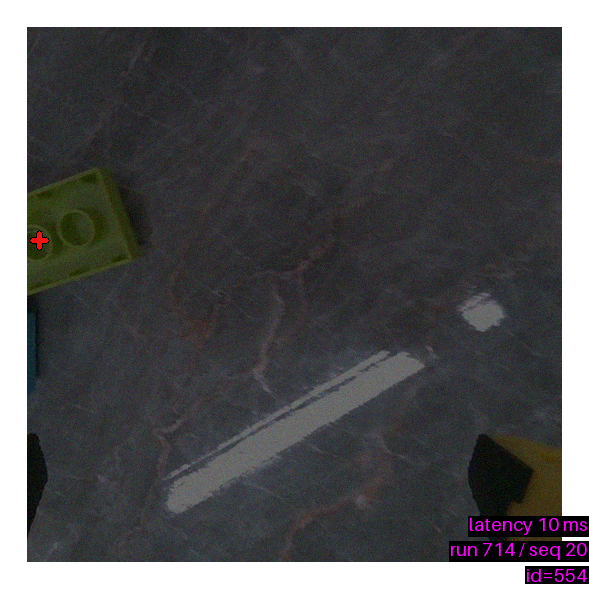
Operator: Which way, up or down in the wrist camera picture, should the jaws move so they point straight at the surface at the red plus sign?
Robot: up
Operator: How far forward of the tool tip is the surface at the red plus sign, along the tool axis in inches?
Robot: 2.9 inches
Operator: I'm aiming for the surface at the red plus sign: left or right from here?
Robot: left
